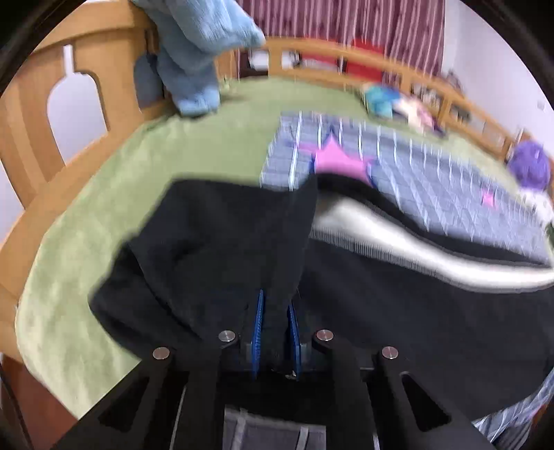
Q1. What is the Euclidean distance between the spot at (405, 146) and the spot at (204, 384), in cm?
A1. About 52.8 cm

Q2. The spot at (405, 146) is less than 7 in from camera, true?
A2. No

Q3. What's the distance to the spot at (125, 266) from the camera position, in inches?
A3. About 6.5 in

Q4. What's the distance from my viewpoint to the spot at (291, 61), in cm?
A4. About 141.3 cm

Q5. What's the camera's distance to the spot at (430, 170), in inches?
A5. About 14.7 in

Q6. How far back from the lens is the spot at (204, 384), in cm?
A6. About 5.2 cm

